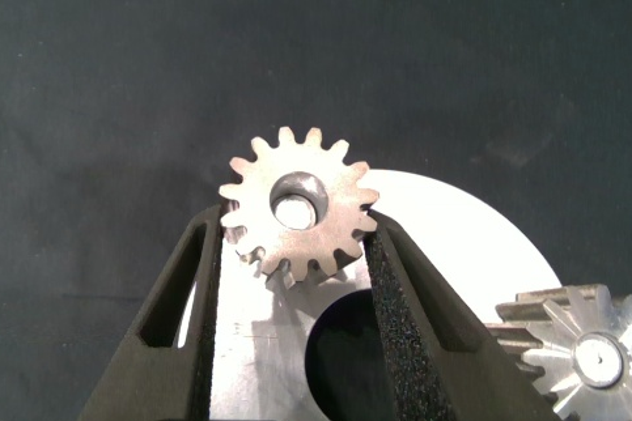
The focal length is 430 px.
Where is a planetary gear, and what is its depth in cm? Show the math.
Position in the image: (300, 182)
Edges: (229, 201), (367, 207)
Apparent span = sqrt((367 - 229)**2 + (207 - 201)**2) = 138 px
Physical span ~ 3.5 cm
Distance from the camera = focal length * physical span / apparent span = 430 * 3.5 / 138 = 10.9 cm
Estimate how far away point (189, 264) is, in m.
0.10
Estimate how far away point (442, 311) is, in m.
0.09
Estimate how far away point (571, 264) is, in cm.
15.4
